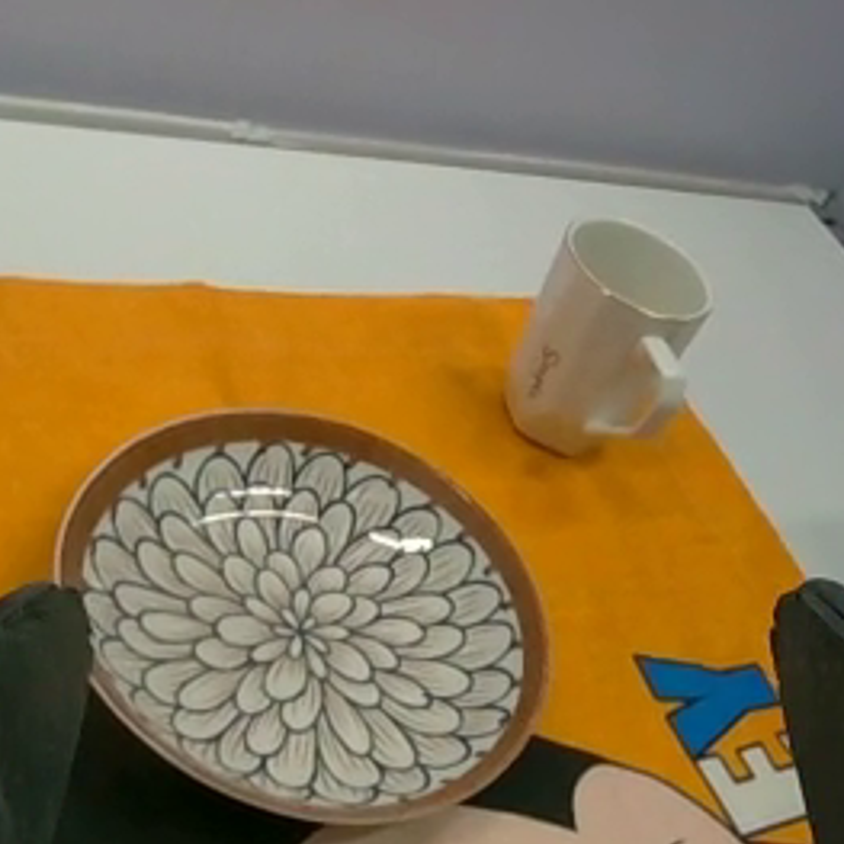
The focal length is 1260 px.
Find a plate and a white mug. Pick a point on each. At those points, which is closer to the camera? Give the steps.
Plate: pixel (319, 630), depth ≈ 53.1 cm
White mug: pixel (624, 300), depth ≈ 60.9 cm
Comparison: 53.1 < 60.9
Answer: plate
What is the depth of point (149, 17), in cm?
74.2
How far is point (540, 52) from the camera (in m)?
0.876
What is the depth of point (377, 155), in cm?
84.7
